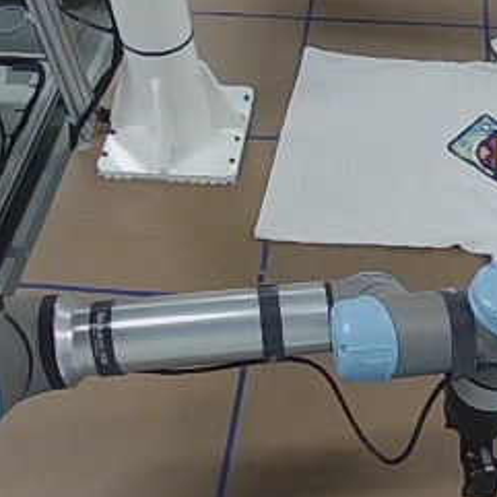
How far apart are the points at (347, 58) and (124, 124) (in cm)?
49.9
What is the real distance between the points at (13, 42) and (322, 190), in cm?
57.6
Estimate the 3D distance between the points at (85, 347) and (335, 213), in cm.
71.4
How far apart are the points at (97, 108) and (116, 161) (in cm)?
10.3
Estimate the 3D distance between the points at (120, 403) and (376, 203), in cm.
57.1
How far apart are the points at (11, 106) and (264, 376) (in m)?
2.01
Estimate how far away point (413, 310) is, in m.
0.67
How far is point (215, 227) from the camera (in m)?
1.35
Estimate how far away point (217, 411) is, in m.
1.14
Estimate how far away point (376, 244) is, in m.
1.33
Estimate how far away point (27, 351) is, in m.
0.69
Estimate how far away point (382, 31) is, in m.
1.70
